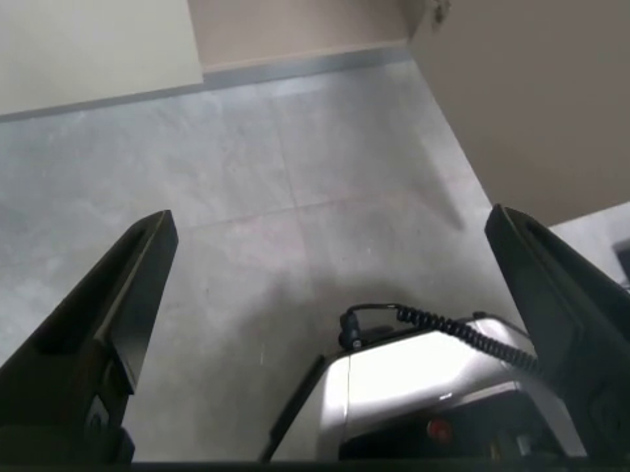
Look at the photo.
Question: whats closer to the camera point x=379, y=234 or point x=55, y=32
Answer: point x=55, y=32

Question: Give me the direct distance from point x=217, y=442 to point x=628, y=64. Give it in millimetres. Leave out the unit.
Answer: 779

Question: Is point x=217, y=442 further back in the scene than point x=628, y=64? Reply YES or NO.
Answer: YES.

Question: Which one is closer to the lens, point x=311, y=95 or point x=40, y=97, in this image?
Answer: point x=40, y=97

Question: I need the actual distance from point x=379, y=234 to point x=311, y=95, not the on-screen one. Give it in millimetres. Leave out the unit.
Answer: 315

Question: Range to point x=85, y=182? Give it in millimetres. Leave out the unit.
Answer: 787

Question: Not the pixel distance, the real one: how far is point x=40, y=97 from point x=55, y=32? Give it in millimetres. Leave out the unit.
Answer: 169

